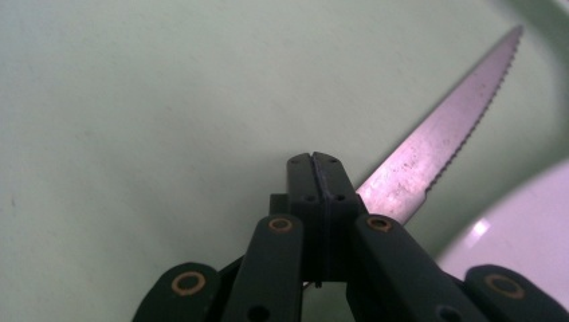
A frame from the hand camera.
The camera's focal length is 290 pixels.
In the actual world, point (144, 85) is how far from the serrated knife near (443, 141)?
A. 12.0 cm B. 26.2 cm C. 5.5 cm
A. 12.0 cm

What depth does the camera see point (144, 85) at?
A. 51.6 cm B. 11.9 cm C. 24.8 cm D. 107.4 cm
B. 11.9 cm

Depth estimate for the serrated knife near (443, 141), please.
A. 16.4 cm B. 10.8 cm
B. 10.8 cm

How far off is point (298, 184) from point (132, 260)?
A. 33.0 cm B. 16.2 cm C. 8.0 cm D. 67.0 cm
C. 8.0 cm

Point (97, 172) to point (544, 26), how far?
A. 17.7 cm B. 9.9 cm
A. 17.7 cm

